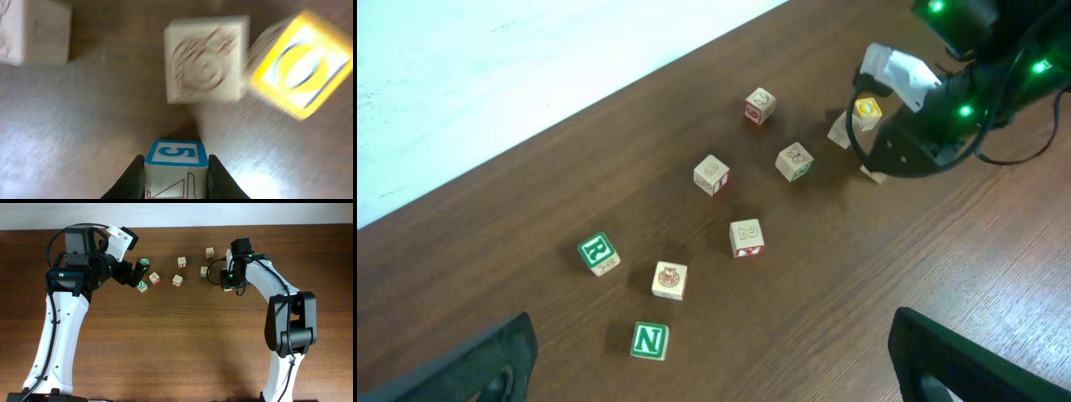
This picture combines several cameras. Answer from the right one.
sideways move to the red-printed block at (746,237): right: 3.4cm
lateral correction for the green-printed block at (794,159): right
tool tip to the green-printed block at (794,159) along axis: 33.9cm
